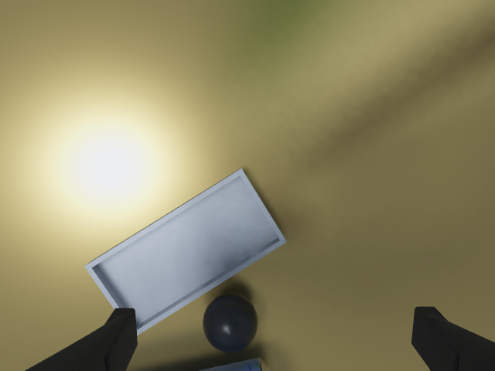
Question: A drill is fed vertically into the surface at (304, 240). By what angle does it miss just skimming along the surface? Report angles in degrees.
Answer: 90°

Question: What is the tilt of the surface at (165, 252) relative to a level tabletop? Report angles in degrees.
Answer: 0°

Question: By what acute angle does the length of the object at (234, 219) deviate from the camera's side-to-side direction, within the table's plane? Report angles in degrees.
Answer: 32°

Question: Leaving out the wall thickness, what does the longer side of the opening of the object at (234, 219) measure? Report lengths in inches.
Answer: 3.9 inches

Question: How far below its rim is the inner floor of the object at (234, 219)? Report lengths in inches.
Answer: 0.3 inches

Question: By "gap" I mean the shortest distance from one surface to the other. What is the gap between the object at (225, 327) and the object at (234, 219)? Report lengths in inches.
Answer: 0.2 inches

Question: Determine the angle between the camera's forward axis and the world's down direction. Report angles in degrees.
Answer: 6°

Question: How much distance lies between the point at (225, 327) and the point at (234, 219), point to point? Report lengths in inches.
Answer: 2.4 inches

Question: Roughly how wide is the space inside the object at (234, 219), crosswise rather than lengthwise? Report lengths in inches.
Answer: 1.7 inches

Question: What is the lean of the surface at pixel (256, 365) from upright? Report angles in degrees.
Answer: 1°

